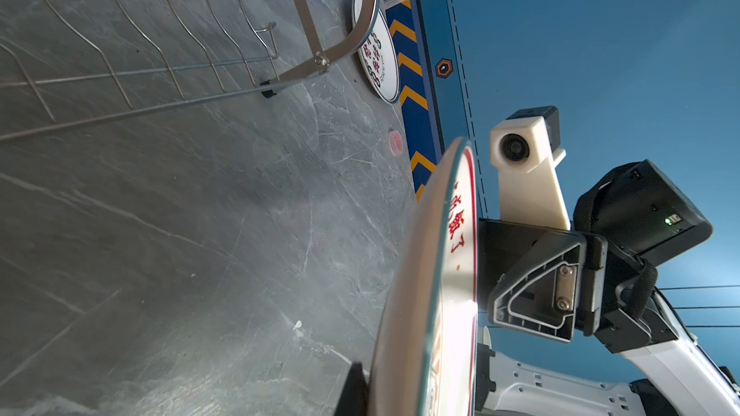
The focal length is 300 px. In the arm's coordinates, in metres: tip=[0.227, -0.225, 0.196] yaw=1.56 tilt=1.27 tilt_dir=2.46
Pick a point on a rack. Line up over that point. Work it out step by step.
Rack: at (322, 56)
Going straight down, the gripper lands at: (80, 364)
Error right in the picture ≈ 0.073 m
Error up in the picture ≈ 0.240 m
Picture right, in the arm's axes = (cos(yaw), sin(yaw)) = (cos(1.56), sin(1.56)) = (0.011, 1.000)
Picture up, in the arm's axes = (-sin(yaw), cos(yaw)) = (-1.000, 0.011)
Move = error right × picture right + error up × picture up = 0.073 × (0.011, 1.000) + 0.240 × (-1.000, 0.011) = (-0.239, 0.076) m
New position = tip + move = (0.227, -0.225) + (-0.239, 0.076) = (-0.012, -0.149) m
Length of the move = √((-0.239)² + 0.076²) = 0.251 m
Lined up already (within 0.02 m)? 0.251 ≥ 0.02, so no
